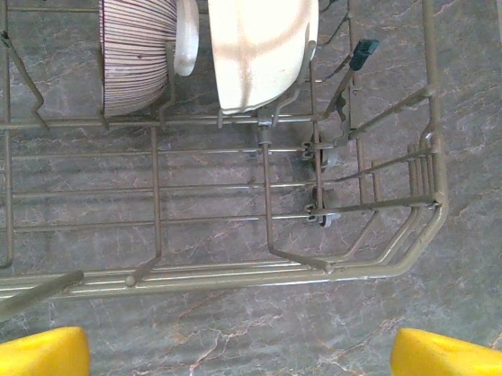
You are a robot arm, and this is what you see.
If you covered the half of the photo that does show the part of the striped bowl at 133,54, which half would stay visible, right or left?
right
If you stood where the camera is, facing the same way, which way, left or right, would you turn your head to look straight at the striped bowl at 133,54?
left
